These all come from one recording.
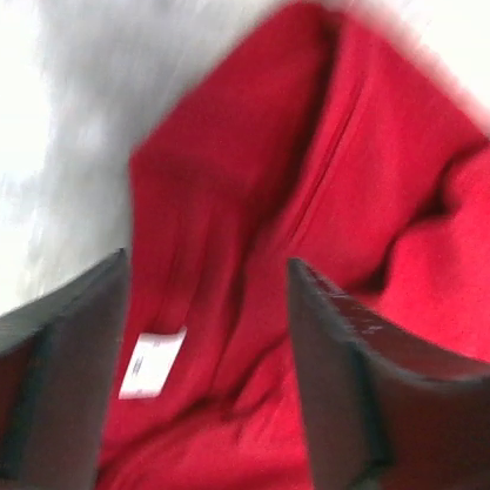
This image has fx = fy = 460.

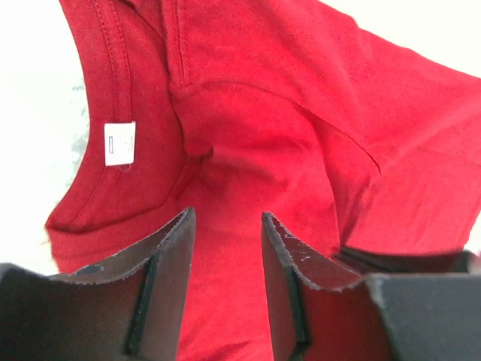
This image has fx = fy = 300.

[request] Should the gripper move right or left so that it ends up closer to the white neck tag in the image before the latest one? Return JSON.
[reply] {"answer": "left"}
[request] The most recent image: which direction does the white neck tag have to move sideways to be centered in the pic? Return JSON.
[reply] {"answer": "right"}
